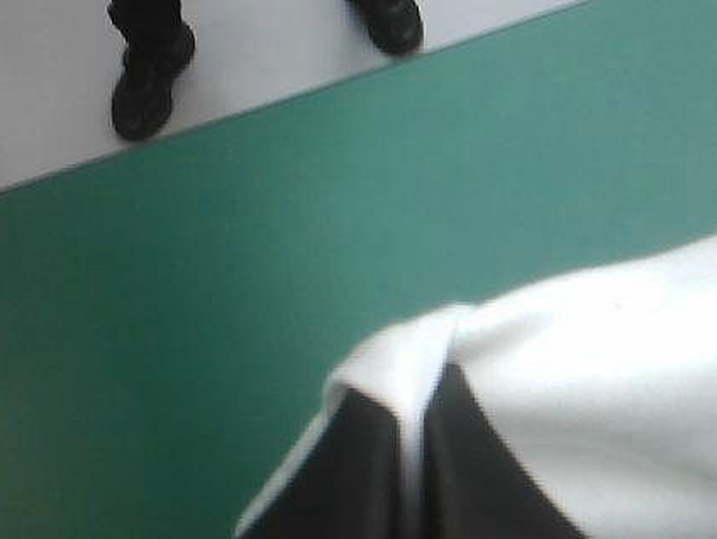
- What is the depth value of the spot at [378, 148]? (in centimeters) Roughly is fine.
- 59 cm
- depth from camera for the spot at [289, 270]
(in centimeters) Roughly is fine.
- 55 cm
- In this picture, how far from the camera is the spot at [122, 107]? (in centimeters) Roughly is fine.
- 160 cm
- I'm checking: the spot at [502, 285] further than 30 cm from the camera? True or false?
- true
